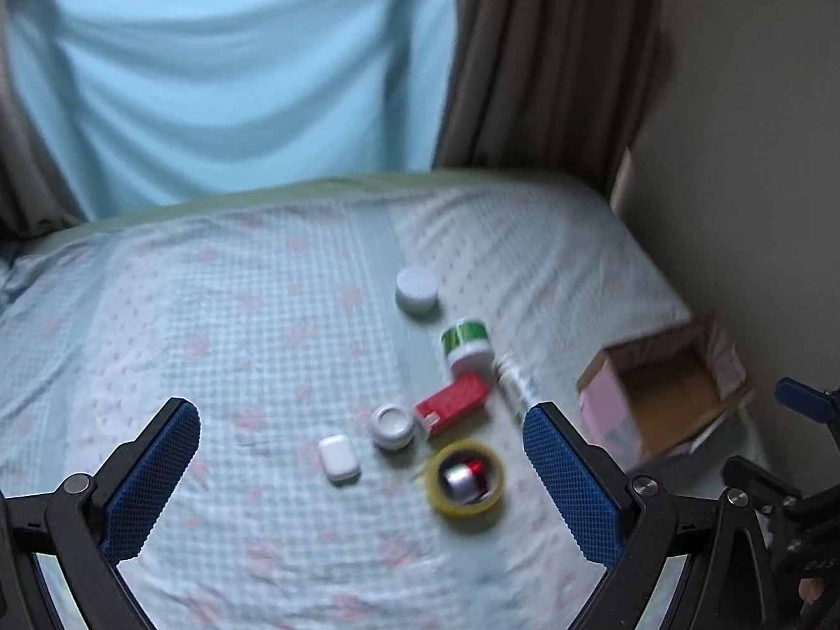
What's the minimum gripper opening that fits around the small white jar at (392, 426)?
A. 13.4 cm B. 6.2 cm
B
Depth estimate for the yellow tape roll at (464, 484), please.
A. 25.3 cm B. 10.0 cm C. 15.9 cm D. 40.2 cm
D
The white round jar at (415, 290): how wide?
A. 27.1 cm B. 3.4 cm C. 6.8 cm D. 13.6 cm
C
Estimate how far from the lens the bed at (238, 349) is.
A. 57.3 cm B. 115.7 cm
A
Could you estimate how far the open cardboard box at (665, 400) is from the camera?
A. 31.3 cm B. 48.3 cm
B
